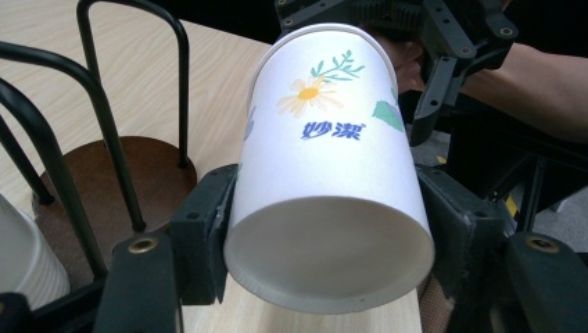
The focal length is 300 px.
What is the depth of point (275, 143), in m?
0.07
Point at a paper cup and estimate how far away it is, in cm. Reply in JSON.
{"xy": [326, 172], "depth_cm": 6.1}
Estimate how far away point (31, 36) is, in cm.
36.2
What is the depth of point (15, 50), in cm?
11.4
